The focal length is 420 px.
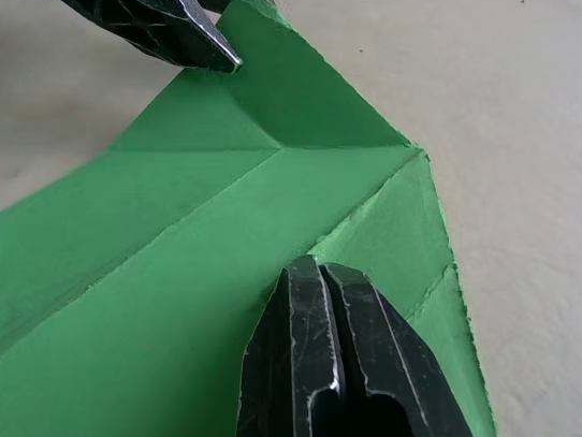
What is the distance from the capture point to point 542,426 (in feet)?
0.285

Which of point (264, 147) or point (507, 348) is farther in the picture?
point (264, 147)

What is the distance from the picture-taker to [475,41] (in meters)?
0.167

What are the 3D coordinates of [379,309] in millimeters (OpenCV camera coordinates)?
(15, 16, 72)

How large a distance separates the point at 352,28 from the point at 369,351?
0.151 meters

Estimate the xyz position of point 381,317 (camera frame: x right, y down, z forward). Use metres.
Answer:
(0.015, 0.017, 0.070)

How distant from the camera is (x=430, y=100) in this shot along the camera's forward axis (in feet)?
0.480

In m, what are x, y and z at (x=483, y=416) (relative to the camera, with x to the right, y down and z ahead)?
(0.042, 0.043, 0.090)

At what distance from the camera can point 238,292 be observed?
103 millimetres

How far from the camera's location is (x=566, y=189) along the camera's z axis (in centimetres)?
12.2

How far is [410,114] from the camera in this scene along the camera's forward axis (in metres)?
0.143

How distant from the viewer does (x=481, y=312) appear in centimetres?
10.2

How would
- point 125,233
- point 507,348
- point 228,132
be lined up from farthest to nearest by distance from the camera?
point 228,132 → point 125,233 → point 507,348

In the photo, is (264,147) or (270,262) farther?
(264,147)

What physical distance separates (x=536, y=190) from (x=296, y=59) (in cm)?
8.5

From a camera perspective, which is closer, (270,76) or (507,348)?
(507,348)

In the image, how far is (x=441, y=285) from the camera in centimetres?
10.5

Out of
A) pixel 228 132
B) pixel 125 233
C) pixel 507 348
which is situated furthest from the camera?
pixel 228 132

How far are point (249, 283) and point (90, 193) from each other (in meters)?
0.063

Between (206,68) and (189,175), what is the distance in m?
0.040

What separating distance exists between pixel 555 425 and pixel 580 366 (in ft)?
0.051

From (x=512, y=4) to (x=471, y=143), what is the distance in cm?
9.2

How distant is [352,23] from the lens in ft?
0.582
